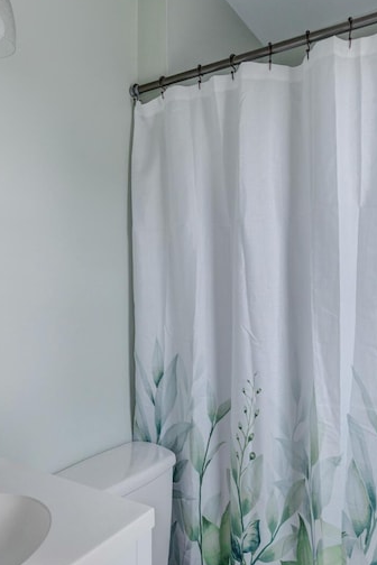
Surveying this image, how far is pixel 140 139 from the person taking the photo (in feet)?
5.35

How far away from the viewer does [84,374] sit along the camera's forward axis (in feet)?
4.67

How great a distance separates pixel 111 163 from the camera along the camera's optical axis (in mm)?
1571

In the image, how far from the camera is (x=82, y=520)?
81 centimetres

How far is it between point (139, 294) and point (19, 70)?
2.46 feet

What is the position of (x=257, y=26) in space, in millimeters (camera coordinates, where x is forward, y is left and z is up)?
(2299, -302, 1167)

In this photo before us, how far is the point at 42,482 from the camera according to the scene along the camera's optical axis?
96 cm

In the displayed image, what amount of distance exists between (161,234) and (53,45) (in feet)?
2.09

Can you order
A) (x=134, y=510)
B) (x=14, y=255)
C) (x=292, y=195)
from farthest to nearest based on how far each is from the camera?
(x=292, y=195) → (x=14, y=255) → (x=134, y=510)

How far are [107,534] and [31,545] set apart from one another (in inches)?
5.7

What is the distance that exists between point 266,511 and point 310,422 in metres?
0.30

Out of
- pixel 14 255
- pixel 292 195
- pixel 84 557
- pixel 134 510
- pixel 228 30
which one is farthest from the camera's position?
pixel 228 30

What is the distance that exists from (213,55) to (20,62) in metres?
0.97

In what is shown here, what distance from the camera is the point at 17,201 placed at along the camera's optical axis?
121cm

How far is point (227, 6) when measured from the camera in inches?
83.3

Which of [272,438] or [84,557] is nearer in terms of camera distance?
[84,557]

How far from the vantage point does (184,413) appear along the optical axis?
155cm

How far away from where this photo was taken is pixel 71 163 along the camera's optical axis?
1.39m

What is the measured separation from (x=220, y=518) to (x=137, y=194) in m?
1.05

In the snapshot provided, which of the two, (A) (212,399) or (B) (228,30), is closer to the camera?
(A) (212,399)

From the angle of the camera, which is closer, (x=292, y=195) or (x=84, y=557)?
(x=84, y=557)

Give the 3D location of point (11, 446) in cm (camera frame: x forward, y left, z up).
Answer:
(118, 45, -41)

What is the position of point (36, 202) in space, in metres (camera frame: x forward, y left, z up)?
(1.26, 0.41, 0.21)
